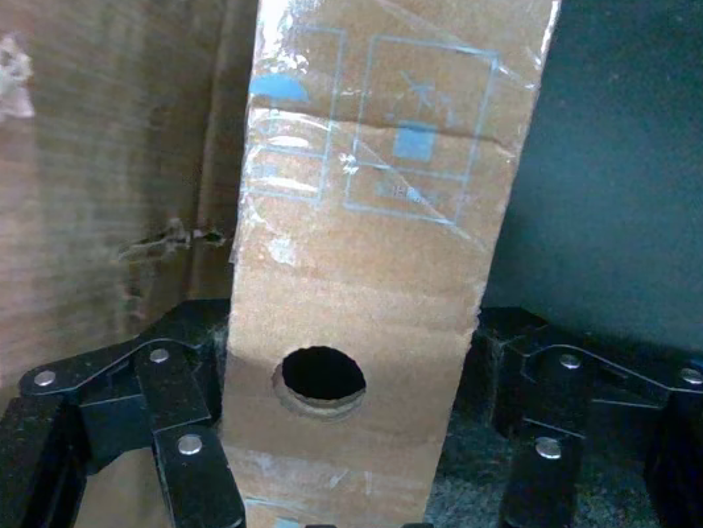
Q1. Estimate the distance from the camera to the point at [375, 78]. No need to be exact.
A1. 112 millimeters

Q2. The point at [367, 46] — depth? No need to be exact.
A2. 110 millimeters

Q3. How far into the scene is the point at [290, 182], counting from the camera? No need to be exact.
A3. 118 millimeters

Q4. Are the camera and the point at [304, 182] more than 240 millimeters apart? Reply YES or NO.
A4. NO

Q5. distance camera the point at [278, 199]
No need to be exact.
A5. 119 millimeters

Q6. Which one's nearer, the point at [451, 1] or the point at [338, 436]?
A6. the point at [451, 1]

